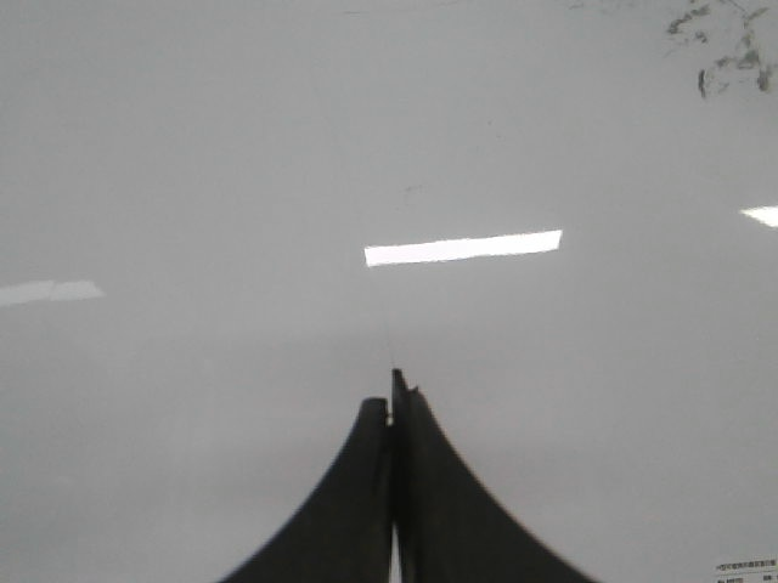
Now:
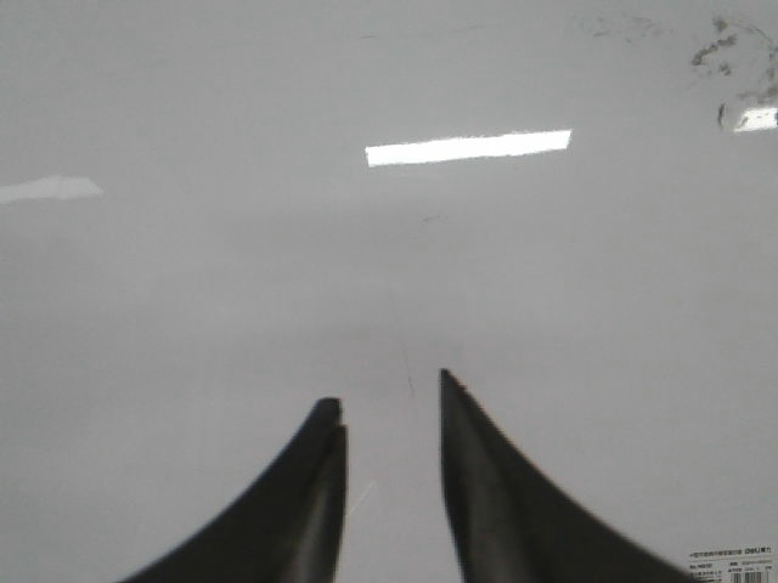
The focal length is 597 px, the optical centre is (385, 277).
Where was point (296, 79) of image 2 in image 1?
[278, 52]
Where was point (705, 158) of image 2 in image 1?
[691, 123]
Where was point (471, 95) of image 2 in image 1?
[451, 64]
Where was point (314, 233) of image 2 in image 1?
[293, 204]
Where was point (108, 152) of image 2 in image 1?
[87, 125]
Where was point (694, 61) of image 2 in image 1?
[670, 29]
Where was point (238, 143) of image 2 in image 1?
[219, 114]
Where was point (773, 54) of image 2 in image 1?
[747, 22]
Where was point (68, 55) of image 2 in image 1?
[56, 32]
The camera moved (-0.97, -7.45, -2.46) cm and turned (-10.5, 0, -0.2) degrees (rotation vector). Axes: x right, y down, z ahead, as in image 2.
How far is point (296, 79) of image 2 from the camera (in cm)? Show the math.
Match in image 1: (278, 52)
Lens distortion: small
With the camera's turn undone = (278, 52) rotated by (10.5, 0, 0.2) degrees = (269, -84)
Parallax in y = -84 - 79 = -163 px
Pixels from centre = -84 - 277 = -361 px
Depth = (focal length * move down - pixels from centre * move ahead) / parallax = (597 * (-7.45) - (-361) * (-2.46)) / (-163) = (-4447.65 - 888.06) / (-163) = -5335.71 / (-163) = 32.7 cm
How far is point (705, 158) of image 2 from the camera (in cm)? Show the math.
Match in image 1: (691, 123)
Lens distortion: small
With the camera's turn undone = (691, 123) rotated by (10.5, 0, 0.2) degrees = (713, 0)
Parallax in y = 0 - 158 = -158 px
Pixels from centre = 0 - 277 = -277 px
Depth = (focal length * move down - pixels from centre * move ahead) / parallax = (597 * (-7.45) - (-277) * (-2.46)) / (-158) = (-4447.65 - 681.42) / (-158) = -5129.07 / (-158) = 32.5 cm
